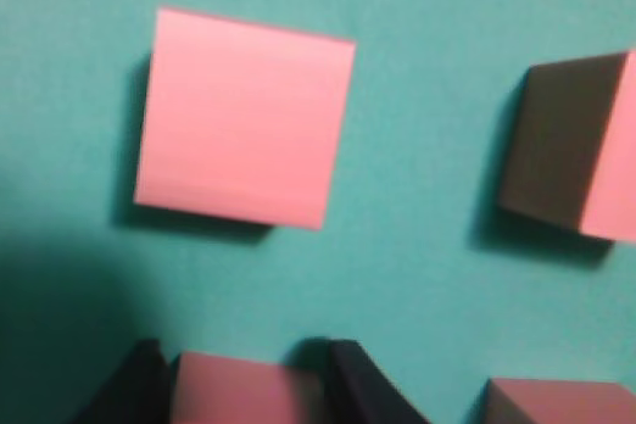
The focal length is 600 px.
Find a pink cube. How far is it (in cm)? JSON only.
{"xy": [247, 98], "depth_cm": 9.0}
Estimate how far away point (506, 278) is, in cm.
13.0
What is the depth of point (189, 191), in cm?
9.2
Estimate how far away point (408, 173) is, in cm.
12.5
